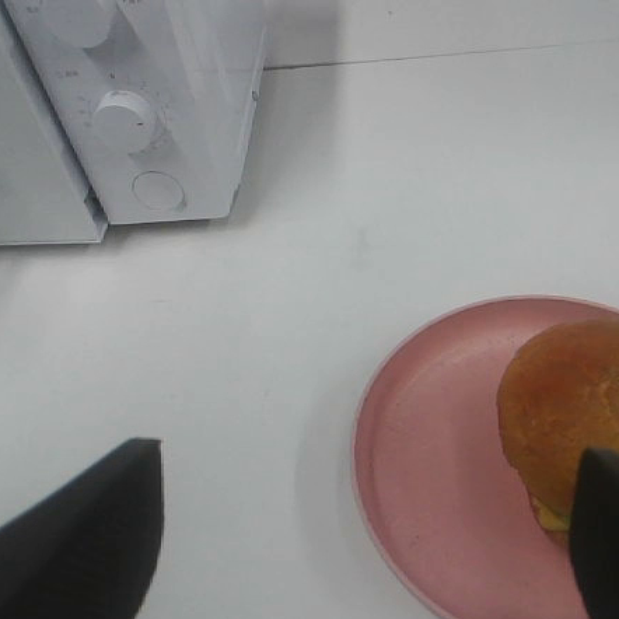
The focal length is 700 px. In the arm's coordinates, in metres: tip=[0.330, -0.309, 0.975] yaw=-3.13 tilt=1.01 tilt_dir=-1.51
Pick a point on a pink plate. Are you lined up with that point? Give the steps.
Pink plate: at (429, 448)
Spot straight below the gripper: below the picture
Gap right in the picture ≈ 0.017 m
Gap up in the picture ≈ 0.119 m
Picture right, in the arm's axes = (cos(yaw), sin(yaw)) = (cos(-3.13), sin(-3.13)) = (-1.000, -0.012)
Picture up, in the arm's axes = (-sin(yaw), cos(yaw)) = (0.012, -1.000)
Move = gap right × picture right + gap up × picture up = 0.017 × (-1.000, -0.012) + 0.119 × (0.012, -1.000) = (-0.016, -0.119) m
Target = tip + move = (0.330, -0.309) + (-0.016, -0.119) = (0.314, -0.428) m
Distance to move = √((-0.016)² + (-0.119)²) = 0.120 m
Lined up (within 0.02 m)? 0.120 ≥ 0.02, so no
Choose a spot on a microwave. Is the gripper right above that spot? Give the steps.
Microwave: at (137, 112)
Spot straight below the gripper: below the picture
Gap right in the picture ≈ -0.155 m
Gap up in the picture ≈ 0.323 m
Picture right, in the arm's axes = (cos(yaw), sin(yaw)) = (cos(-3.13), sin(-3.13)) = (-1.000, -0.012)
Picture up, in the arm's axes = (-sin(yaw), cos(yaw)) = (0.012, -1.000)
Move = gap right × picture right + gap up × picture up = -0.155 × (-1.000, -0.012) + 0.323 × (0.012, -1.000) = (0.159, -0.321) m
Target = tip + move = (0.330, -0.309) + (0.159, -0.321) = (0.489, -0.630) m
Distance to move = √(0.159² + (-0.321)²) = 0.358 m
Lined up (within 0.02 m)? 0.358 ≥ 0.02, so no
